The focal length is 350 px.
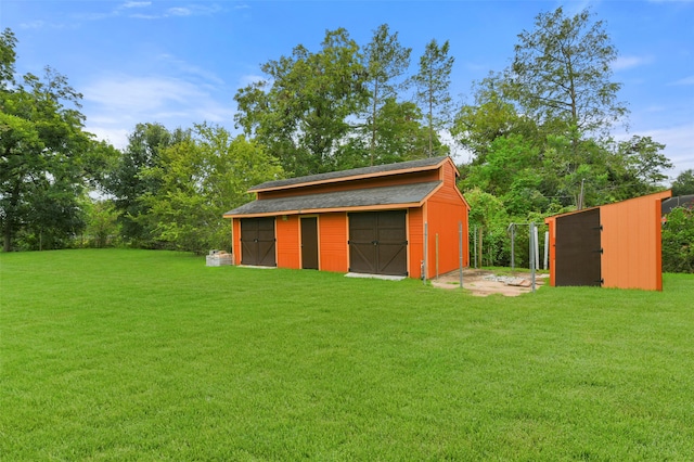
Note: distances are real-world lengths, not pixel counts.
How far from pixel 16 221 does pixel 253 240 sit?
2015 cm

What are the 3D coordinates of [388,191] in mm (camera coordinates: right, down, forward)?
(1259, -1194, 10688)

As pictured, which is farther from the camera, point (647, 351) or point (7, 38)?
point (7, 38)

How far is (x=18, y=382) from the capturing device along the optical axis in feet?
10.2

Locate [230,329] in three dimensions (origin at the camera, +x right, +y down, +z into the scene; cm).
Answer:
(-153, 129, 465)

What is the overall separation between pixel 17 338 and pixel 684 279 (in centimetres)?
1213

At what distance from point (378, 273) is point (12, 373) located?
7.68 m

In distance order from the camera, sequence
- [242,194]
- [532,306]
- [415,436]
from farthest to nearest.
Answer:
[242,194], [532,306], [415,436]

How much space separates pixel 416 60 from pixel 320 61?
652 centimetres

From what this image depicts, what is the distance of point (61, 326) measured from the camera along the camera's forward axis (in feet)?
16.0

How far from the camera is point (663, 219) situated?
9984 millimetres

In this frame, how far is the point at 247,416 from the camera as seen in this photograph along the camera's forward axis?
246 cm

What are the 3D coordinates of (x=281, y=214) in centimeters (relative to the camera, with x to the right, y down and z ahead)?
(-218, -56, 1178)

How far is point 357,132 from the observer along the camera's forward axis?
24734 millimetres

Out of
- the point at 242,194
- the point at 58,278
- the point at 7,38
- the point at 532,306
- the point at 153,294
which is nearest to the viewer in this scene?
the point at 532,306

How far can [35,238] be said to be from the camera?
23641 millimetres

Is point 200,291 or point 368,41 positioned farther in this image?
point 368,41

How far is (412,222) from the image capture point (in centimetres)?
930

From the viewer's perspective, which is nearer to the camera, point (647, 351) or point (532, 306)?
point (647, 351)

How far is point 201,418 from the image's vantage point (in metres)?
2.47

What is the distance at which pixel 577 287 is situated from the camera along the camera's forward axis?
7109 millimetres

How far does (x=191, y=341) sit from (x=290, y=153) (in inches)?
835

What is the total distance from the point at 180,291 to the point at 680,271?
41.2 ft
